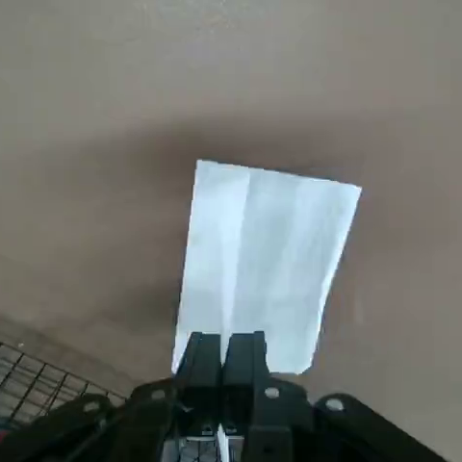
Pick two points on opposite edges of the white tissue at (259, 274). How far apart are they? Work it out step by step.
Real size ≈ 8.6 cm
Edge pixels: (184, 265), (331, 284)
Size in pixels = √((331 - 184)² + (284 - 265)²) = 148 px
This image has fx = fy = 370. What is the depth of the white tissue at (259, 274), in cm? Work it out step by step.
Distance from the camera = focal length · real size / size in pixels = 370 · 8.6 / 148 = 21.5 cm
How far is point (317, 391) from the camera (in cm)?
24.9
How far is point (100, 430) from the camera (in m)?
0.089
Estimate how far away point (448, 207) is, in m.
0.205
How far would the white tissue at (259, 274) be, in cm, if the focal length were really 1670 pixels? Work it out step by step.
Distance from the camera = focal length · real size / size in pixels = 1670 · 8.6 / 148 = 97.0 cm
